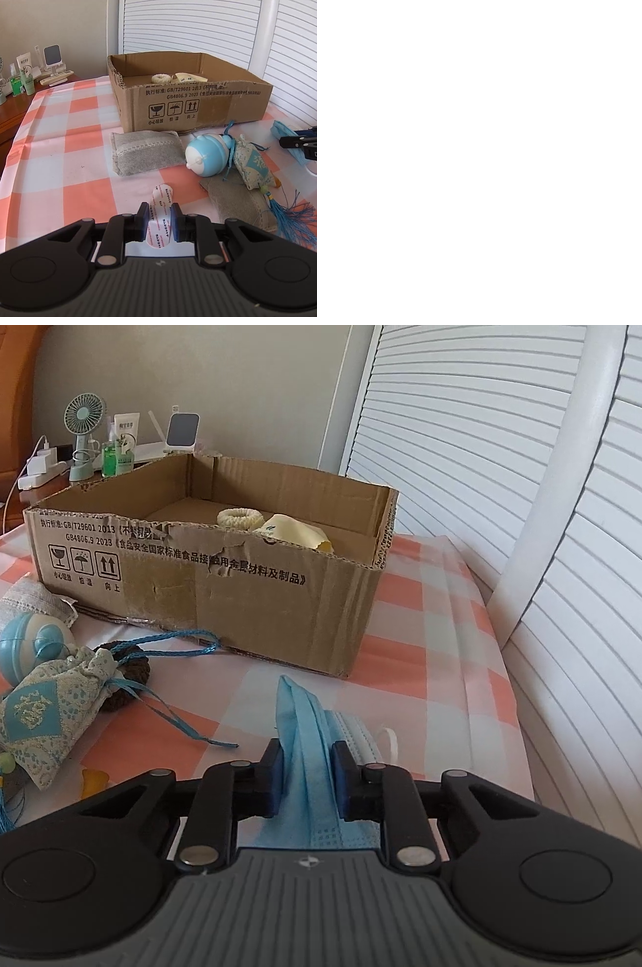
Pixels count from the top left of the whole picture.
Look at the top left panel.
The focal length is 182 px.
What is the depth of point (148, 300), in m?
0.041
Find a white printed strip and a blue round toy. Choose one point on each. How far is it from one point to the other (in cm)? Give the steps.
White printed strip: at (161, 214), depth ≈ 16.0 cm
Blue round toy: at (205, 156), depth ≈ 17.5 cm
Difference in the image plane ≈ 6.9 cm
Depth difference = 17.5 - 16.0 = 1.5 cm
Total distance = √(difference in the image plane² + depth difference²) = √(6.9² + 1.5²) = 7.1 cm
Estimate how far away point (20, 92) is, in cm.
49.8
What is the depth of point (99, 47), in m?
0.808
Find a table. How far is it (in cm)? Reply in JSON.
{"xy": [65, 151], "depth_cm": 21.8}
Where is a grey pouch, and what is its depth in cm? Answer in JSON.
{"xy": [146, 152], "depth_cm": 20.0}
